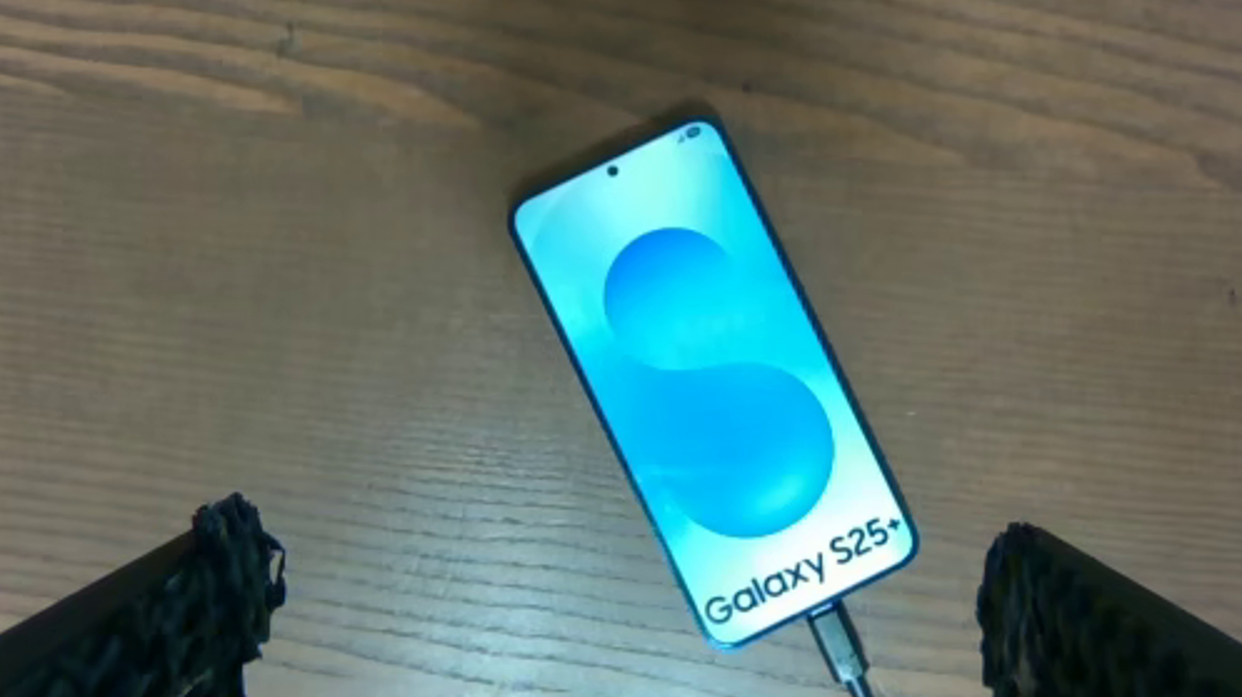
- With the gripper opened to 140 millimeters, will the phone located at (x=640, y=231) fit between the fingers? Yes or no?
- yes
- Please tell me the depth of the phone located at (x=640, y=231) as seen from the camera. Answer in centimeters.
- Roughly 25.8 centimeters from the viewpoint.
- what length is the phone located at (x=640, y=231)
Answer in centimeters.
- I make the phone located at (x=640, y=231) about 15.7 centimeters.
